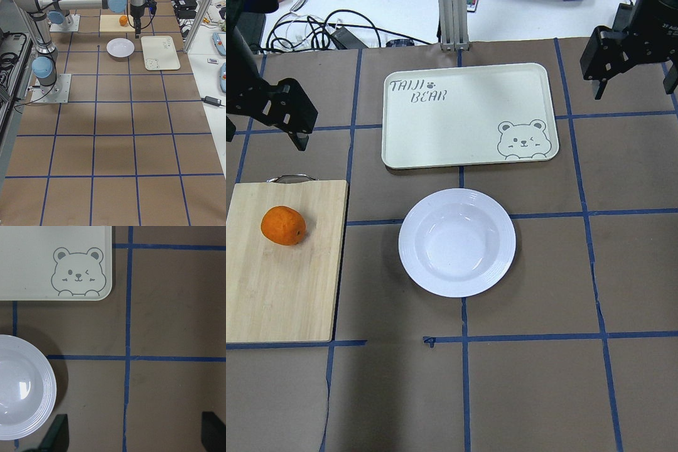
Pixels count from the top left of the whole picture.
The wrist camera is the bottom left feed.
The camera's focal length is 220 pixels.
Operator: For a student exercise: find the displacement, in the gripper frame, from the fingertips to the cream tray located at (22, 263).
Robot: Should be 8.4 inches to the left, 7.4 inches up and 12.4 inches forward.
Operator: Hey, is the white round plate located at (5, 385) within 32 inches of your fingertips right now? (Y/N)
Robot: Y
